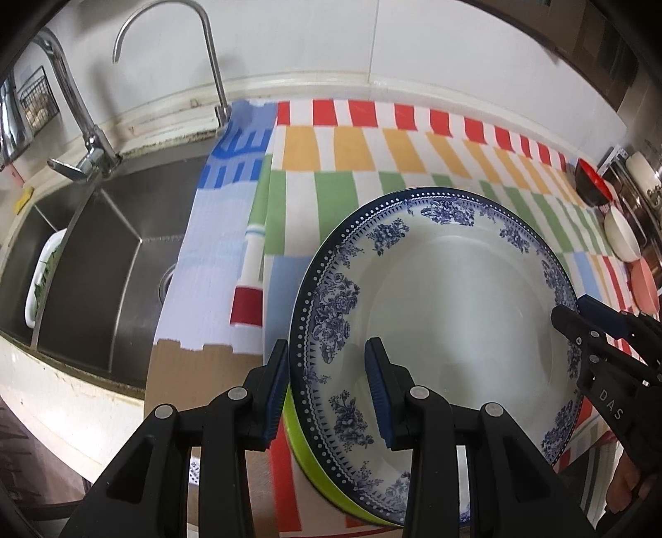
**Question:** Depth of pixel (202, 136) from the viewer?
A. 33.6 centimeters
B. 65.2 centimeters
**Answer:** A. 33.6 centimeters

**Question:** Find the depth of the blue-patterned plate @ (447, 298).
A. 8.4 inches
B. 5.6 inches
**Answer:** B. 5.6 inches

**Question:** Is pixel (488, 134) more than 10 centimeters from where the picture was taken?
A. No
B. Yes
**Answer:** B. Yes

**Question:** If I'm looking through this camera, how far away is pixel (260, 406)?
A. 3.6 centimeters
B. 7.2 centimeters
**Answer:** B. 7.2 centimeters

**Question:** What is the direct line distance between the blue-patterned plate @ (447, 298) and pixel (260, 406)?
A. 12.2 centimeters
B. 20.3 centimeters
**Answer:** A. 12.2 centimeters

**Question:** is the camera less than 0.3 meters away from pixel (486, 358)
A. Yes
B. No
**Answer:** A. Yes

